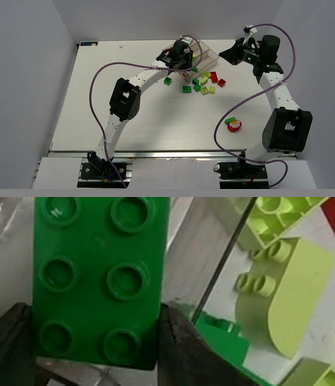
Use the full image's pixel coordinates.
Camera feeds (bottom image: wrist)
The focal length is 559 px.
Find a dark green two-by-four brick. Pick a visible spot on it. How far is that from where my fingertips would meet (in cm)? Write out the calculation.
Where the fingertips would meet: at (97, 319), depth ≈ 14.9 cm
Dark green two-by-four brick: at (104, 230), depth ≈ 12.9 cm
Ahead = object depth − fingertip depth = 12.9 − 14.9 = -2.0 cm
Right of the fingertips ≈ 0.2 cm
Down from the fingertips ≈ -2.3 cm
Distance = √(ahead² + right² + down²) = √((-2.0)² + 0.2² + (-2.3)²) = 3.1 cm
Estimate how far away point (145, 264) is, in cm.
13.0
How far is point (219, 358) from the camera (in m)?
0.104
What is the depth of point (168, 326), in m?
0.124
